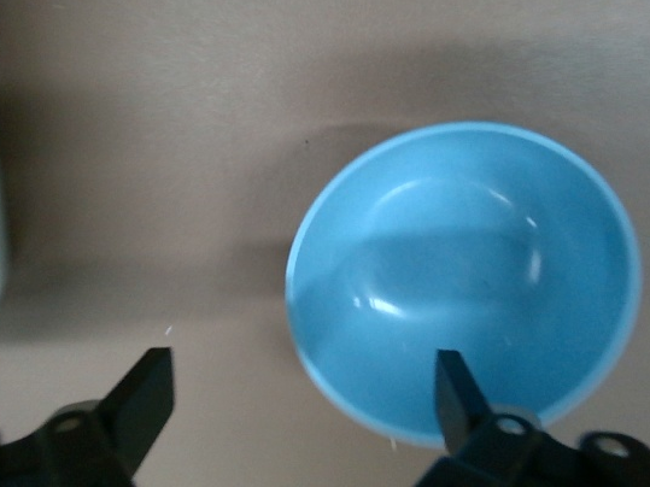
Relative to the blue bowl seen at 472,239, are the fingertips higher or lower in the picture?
lower
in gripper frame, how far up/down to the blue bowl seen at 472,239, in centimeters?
4.1 centimeters up
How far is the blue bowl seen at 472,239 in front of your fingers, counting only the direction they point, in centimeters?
~5.1 centimeters
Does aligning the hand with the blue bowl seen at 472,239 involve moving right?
yep
